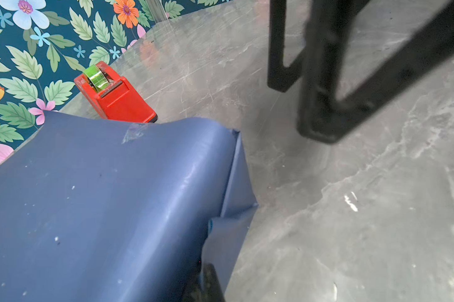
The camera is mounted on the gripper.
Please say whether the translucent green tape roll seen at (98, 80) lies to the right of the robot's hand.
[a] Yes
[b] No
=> [b] No
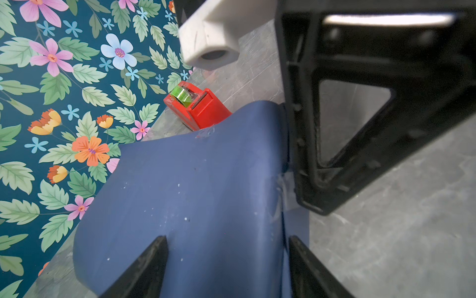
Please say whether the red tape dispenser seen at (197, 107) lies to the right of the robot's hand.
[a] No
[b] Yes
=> [a] No
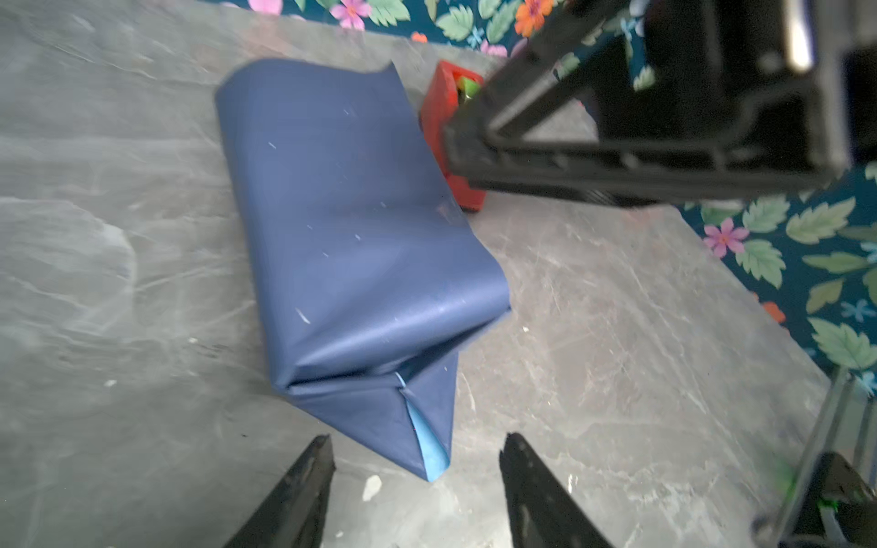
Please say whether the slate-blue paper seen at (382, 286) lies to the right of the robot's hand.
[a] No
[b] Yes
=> [a] No
